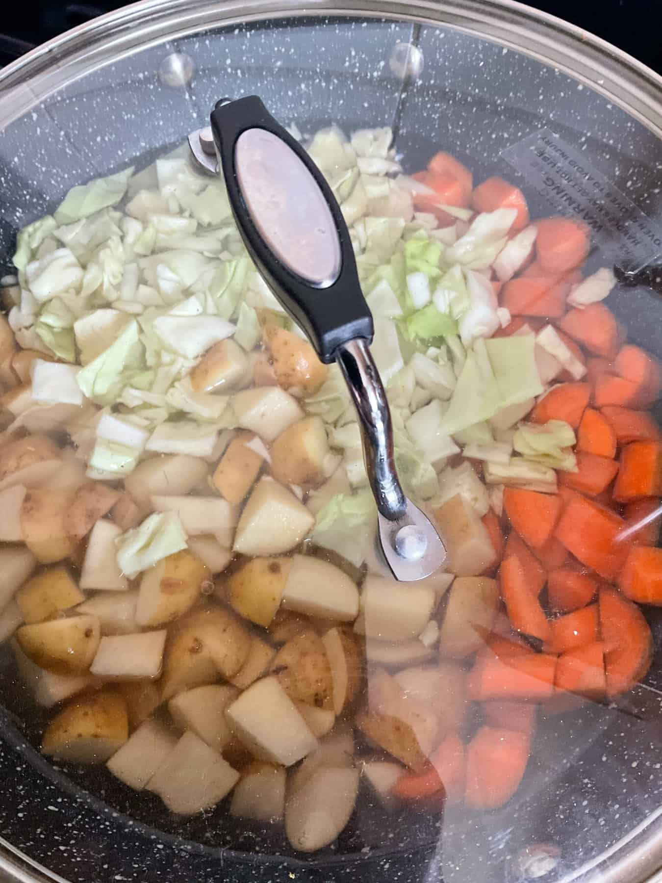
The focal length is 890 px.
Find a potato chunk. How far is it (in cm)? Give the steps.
Location: (88, 728)
Edge pixels: (44, 753), (125, 706)
Apparent size = sqrt((125 - 44)^2 + (753 - 706)^2) = 94 px
Actual size: about 3.5 cm
Depth = focal length * actual size / apparent size = 890 * 3.5 / 94 = 33.1 cm
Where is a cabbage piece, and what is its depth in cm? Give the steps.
Location: (112, 366)
Edge pixels: (90, 398), (138, 326)
Apparent size = sqrt((138 - 90)^2 + (398 - 326)^2) = 87 px
Actual size: about 3.5 cm
Depth = focal length * actual size / apparent size = 890 * 3.5 / 87 = 35.8 cm
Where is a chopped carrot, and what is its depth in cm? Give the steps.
Location: (623, 642)
Edge pixels: (615, 589), (628, 688)
Apparent size = sqrt((628 - 615)^2 + (688 - 589)^2) = 100 px
Actual size: about 3.8 cm
Depth = focal length * actual size / apparent size = 890 * 3.8 / 100 = 33.8 cm
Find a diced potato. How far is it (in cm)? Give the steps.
Location: (204, 650)
Edge pixels: (162, 686), (238, 620)
Apparent size = sqrt((238 - 162)^2 + (686 - 620)^2) = 101 px
Actual size: about 3.8 cm
Depth = focal length * actual size / apparent size = 890 * 3.8 / 101 = 33.5 cm
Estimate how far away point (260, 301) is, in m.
0.370
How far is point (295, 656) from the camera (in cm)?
33.0
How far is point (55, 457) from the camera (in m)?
0.356
